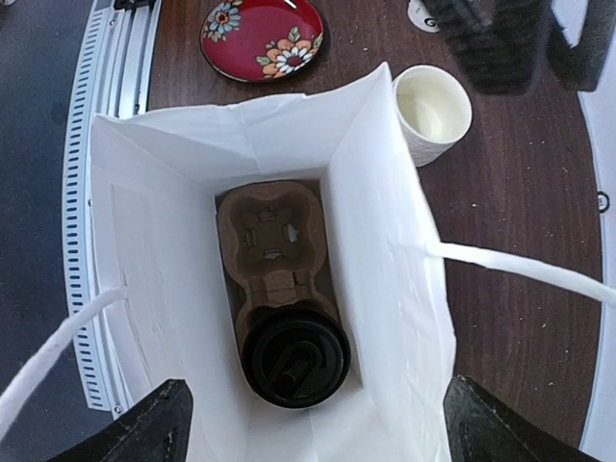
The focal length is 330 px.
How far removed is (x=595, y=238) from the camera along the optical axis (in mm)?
410

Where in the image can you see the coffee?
[294,361]

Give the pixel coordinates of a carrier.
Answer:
(269, 241)

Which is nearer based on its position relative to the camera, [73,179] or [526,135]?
[73,179]

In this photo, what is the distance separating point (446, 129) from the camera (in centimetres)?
33.8

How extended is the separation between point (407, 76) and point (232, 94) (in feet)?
0.682

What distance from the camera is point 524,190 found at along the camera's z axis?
399 mm

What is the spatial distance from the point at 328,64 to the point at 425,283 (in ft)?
1.151

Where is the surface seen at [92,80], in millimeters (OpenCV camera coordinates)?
(-308, -208, 353)

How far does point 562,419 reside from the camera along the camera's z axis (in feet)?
1.288

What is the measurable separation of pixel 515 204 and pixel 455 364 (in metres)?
0.233

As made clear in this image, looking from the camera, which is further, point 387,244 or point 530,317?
point 530,317

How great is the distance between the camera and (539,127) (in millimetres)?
407

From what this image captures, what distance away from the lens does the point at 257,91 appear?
0.373 meters

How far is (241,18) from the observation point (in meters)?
0.369

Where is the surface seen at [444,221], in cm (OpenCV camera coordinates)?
(16.4, -0.8, 38.5)

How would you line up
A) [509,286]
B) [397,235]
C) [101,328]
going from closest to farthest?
[397,235] < [101,328] < [509,286]

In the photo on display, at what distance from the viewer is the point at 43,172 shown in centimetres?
34.1

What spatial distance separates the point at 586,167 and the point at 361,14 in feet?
1.465
